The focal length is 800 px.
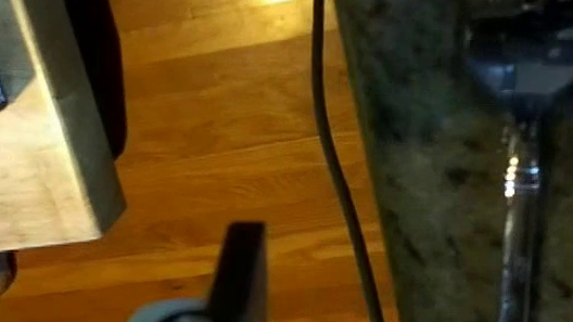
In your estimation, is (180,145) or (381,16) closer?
(381,16)

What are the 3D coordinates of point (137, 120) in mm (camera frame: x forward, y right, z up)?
(1273, -234, 63)

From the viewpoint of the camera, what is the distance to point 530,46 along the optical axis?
18.0 cm

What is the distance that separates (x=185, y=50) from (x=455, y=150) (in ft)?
3.442

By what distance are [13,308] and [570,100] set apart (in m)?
1.425

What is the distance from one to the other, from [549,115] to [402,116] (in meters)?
0.035

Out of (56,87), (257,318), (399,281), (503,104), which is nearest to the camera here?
(257,318)

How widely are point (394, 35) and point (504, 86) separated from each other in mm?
28

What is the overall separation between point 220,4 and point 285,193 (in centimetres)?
31.4

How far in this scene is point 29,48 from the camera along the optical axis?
29.6 centimetres

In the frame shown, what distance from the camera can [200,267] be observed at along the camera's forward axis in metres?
1.363

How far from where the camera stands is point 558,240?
19.9cm

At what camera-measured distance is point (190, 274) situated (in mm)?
1372

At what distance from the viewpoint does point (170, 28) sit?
1.203 metres

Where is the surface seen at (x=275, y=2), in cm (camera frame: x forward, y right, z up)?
(115.9, -1.5, 22.9)

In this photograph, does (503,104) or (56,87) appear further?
(56,87)

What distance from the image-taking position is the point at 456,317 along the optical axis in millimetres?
213

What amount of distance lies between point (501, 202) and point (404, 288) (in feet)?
0.126

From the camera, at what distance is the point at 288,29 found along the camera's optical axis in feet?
3.844

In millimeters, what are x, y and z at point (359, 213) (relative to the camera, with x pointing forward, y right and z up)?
(1270, 118, -84)

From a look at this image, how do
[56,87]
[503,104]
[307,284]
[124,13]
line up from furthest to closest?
[307,284]
[124,13]
[56,87]
[503,104]

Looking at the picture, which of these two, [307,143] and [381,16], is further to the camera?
[307,143]

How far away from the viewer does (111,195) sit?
333 millimetres
